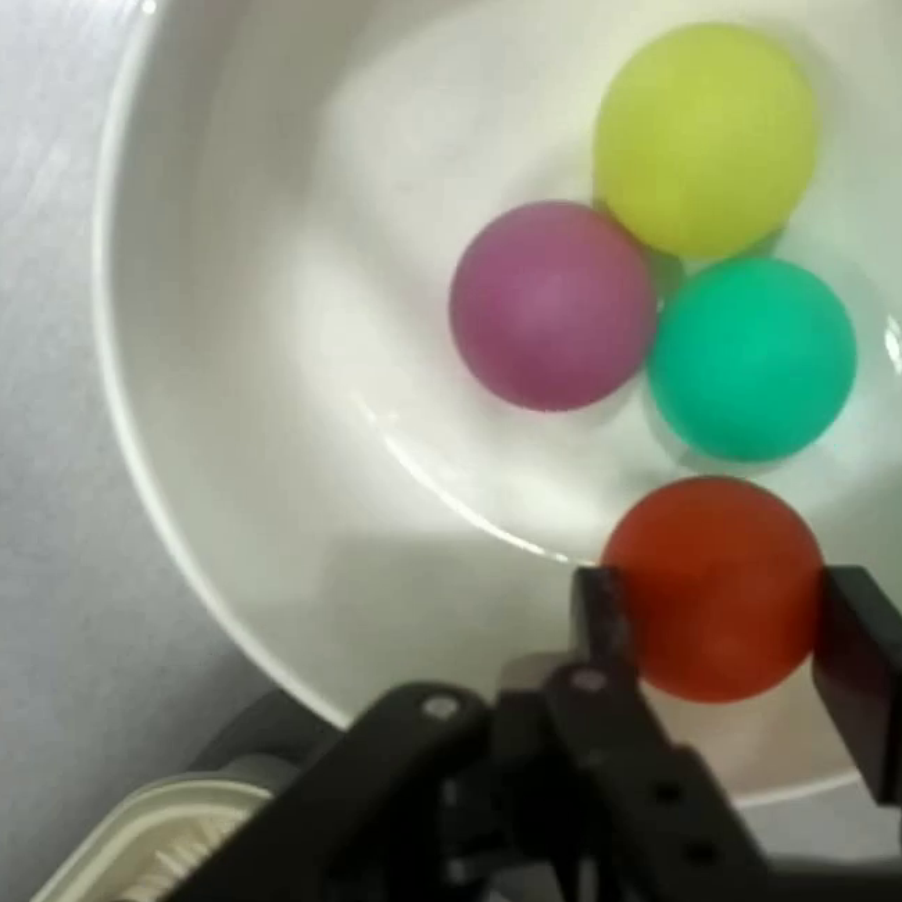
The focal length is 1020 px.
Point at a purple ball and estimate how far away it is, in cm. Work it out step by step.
Location: (551, 293)
Edge pixels: (523, 207), (581, 406)
Apparent size = sqrt((581 - 523)**2 + (406 - 207)**2) = 207 px
Real size ~ 3.8 cm
Distance from the camera = focal length * real size / apparent size = 1020 * 3.8 / 207 = 18.7 cm
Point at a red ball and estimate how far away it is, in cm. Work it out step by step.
Location: (711, 552)
Edge pixels: (684, 480), (759, 692)
Apparent size = sqrt((759 - 684)**2 + (692 - 480)**2) = 225 px
Real size ~ 3.8 cm
Distance from the camera = focal length * real size / apparent size = 1020 * 3.8 / 225 = 17.2 cm
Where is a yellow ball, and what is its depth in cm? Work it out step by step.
Location: (711, 106)
Edge pixels: (596, 140), (818, 140)
Apparent size = 818 - 596 = 222 px
Real size ~ 3.8 cm
Distance from the camera = focal length * real size / apparent size = 1020 * 3.8 / 222 = 17.5 cm
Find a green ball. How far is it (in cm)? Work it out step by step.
Location: (754, 349)
Edge pixels: (724, 458), (784, 262)
Apparent size = sqrt((784 - 724)**2 + (458 - 262)**2) = 205 px
Real size ~ 3.8 cm
Distance from the camera = focal length * real size / apparent size = 1020 * 3.8 / 205 = 18.9 cm
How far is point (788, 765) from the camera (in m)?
0.203
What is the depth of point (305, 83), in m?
0.175
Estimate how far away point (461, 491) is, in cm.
23.2
